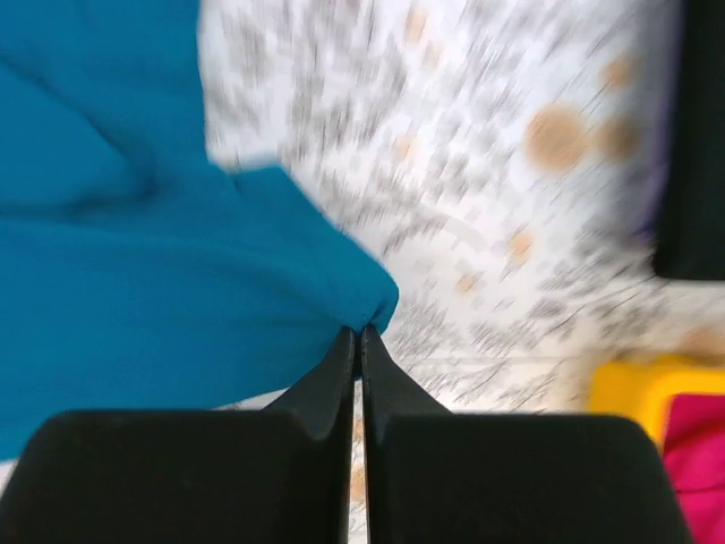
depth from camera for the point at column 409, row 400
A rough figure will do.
0.08 m
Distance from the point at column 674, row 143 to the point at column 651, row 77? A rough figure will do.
0.08 m
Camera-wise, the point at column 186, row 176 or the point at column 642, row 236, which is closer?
the point at column 186, row 176
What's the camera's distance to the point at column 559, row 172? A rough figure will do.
0.28 m
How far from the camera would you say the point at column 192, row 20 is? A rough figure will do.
0.24 m
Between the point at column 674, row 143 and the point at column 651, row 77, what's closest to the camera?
the point at column 674, row 143
